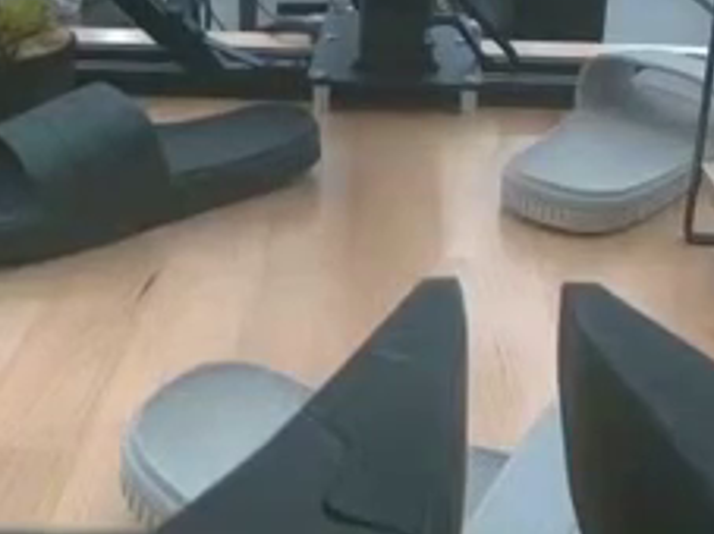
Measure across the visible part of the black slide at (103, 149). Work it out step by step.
Real size ≈ 8.3 cm
Opposite edges: (83, 88), (131, 234)
Apparent size = √((131 - 83)² + (234 - 88)²) = 154 px
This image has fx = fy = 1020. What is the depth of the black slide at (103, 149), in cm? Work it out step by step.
Depth = focal length · real size / apparent size = 1020 · 8.3 / 154 = 55.0 cm
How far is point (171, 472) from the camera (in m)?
0.302
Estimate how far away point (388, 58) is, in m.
0.750
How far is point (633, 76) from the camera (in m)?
0.647
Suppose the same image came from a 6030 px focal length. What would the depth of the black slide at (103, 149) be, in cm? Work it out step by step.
Depth = focal length · real size / apparent size = 6030 · 8.3 / 154 = 325.0 cm
